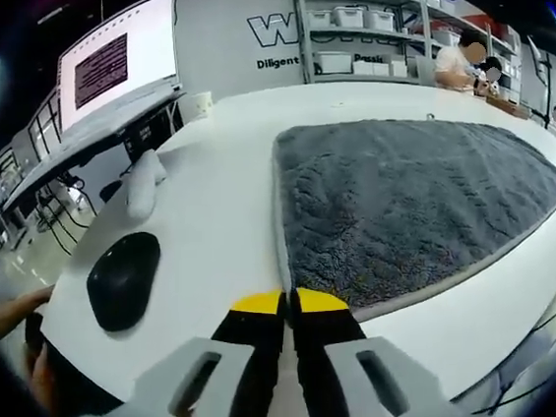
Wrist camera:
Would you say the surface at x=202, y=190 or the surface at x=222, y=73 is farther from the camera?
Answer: the surface at x=222, y=73
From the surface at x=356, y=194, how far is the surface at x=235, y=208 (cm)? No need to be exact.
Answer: 12 cm
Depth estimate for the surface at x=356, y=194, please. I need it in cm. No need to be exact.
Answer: 18 cm
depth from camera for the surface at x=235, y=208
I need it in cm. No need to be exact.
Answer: 20 cm
